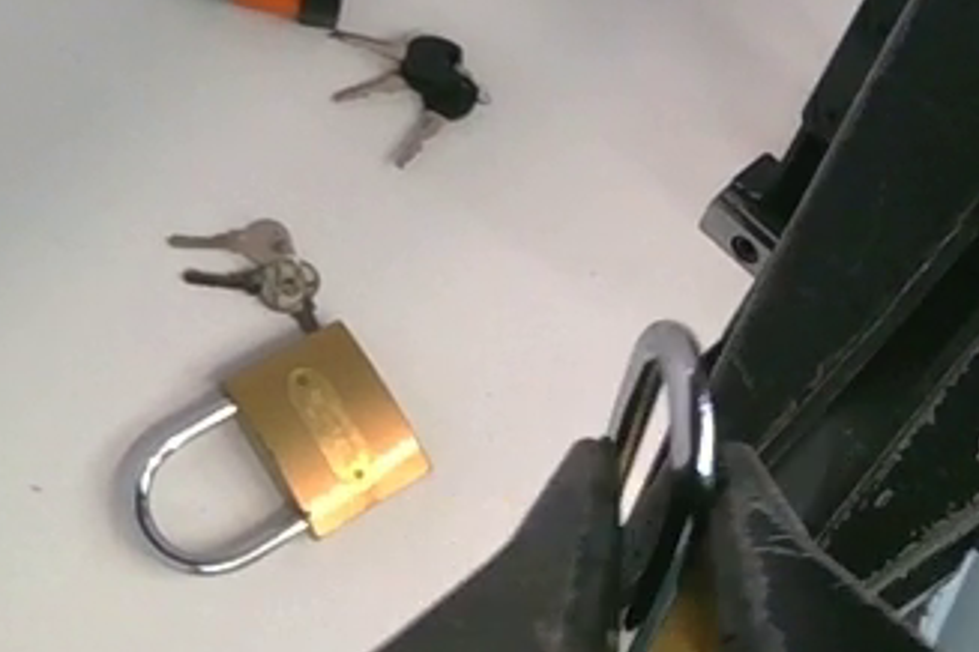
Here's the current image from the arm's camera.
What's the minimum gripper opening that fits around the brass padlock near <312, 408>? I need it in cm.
approximately 6.0 cm
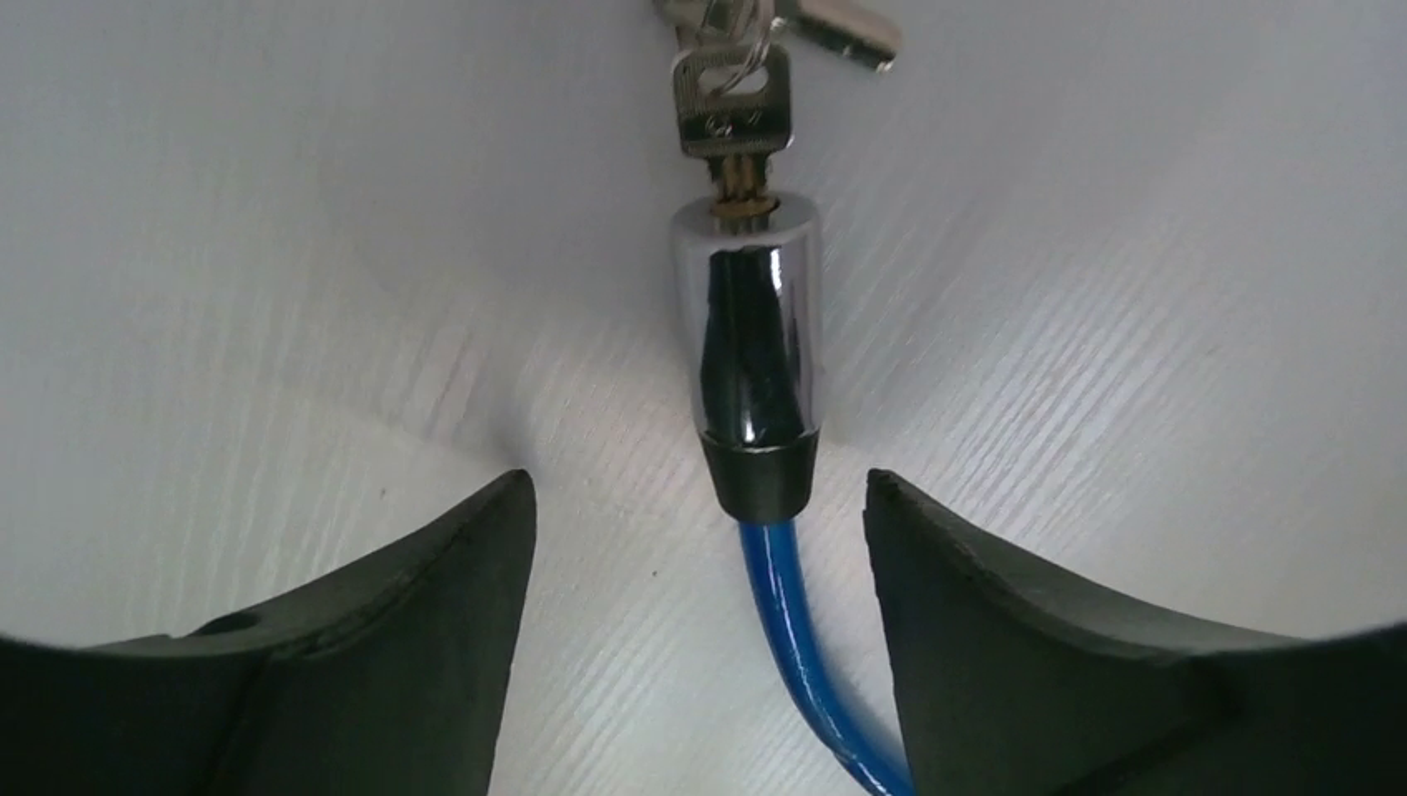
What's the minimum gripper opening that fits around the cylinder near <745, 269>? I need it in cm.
approximately 2.3 cm
